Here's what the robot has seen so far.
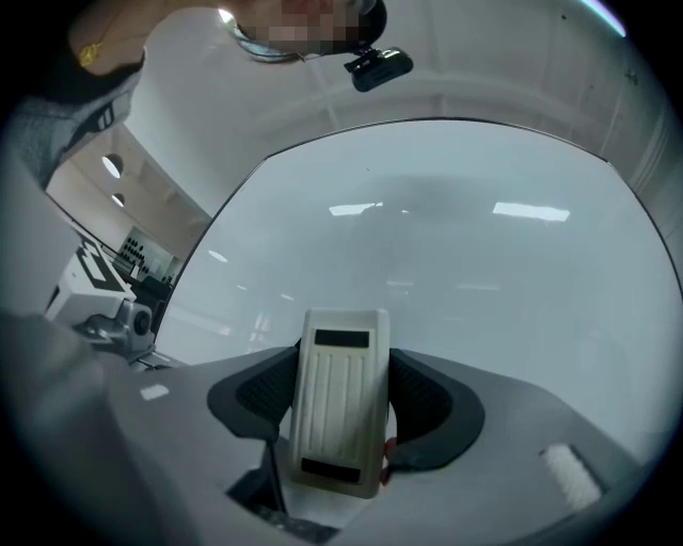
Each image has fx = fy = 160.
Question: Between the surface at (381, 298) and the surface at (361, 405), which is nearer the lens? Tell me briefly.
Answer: the surface at (361, 405)

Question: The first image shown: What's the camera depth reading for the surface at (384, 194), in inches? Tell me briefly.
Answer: Around 8.2 in.

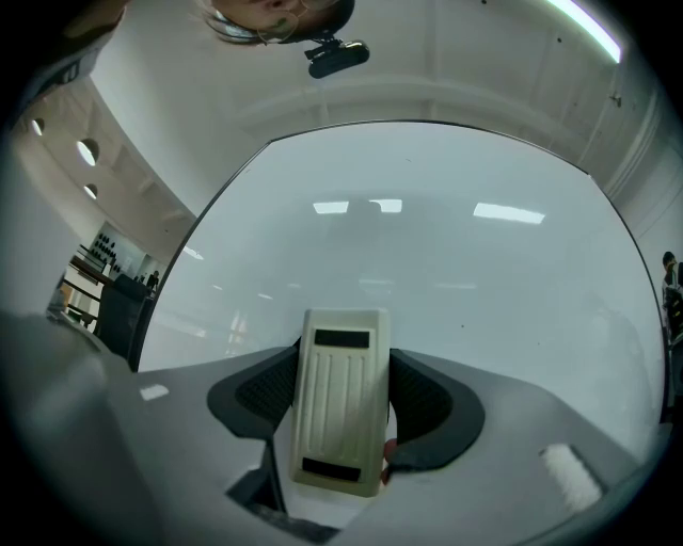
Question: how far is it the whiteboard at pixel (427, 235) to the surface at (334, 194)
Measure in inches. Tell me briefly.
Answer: About 5.8 in, straight-line.

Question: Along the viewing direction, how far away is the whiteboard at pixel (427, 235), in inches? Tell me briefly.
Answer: Approximately 6.6 in.

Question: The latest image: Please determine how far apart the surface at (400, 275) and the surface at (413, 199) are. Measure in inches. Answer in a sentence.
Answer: The distance is about 4.5 in.

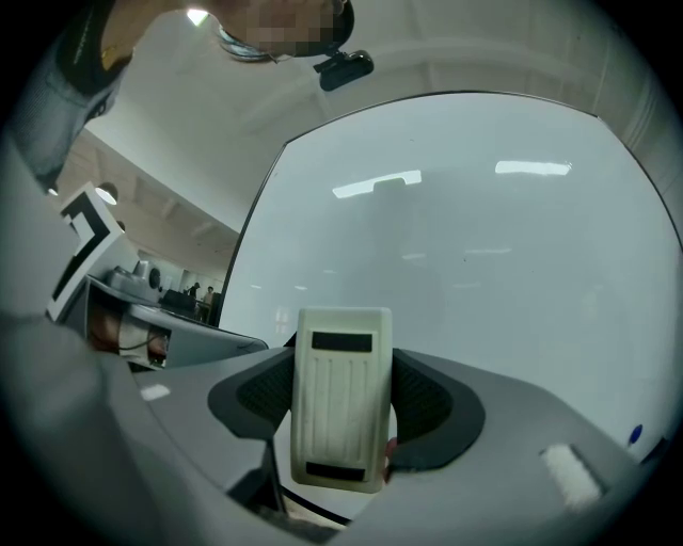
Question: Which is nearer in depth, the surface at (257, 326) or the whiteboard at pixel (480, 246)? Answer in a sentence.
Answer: The whiteboard at pixel (480, 246) is closest.

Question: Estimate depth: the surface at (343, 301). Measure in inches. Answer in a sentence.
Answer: I'd estimate 8.4 in.

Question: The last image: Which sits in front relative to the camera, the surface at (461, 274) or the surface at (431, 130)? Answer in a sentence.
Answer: The surface at (461, 274) is the nearer one.

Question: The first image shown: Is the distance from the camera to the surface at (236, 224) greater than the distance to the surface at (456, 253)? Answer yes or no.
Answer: Yes.

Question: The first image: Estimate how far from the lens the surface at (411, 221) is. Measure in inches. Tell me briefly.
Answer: Maybe 6.8 in.

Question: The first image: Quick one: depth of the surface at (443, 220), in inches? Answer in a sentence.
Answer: I'd say 6.2 in.

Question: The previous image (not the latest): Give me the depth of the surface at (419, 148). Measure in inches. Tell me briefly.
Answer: Maybe 10.3 in.

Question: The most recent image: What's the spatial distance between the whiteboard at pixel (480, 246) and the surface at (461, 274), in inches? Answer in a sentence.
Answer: The distance is about 1.8 in.

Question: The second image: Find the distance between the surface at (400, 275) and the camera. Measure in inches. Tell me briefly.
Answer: Looks like 6.0 in.

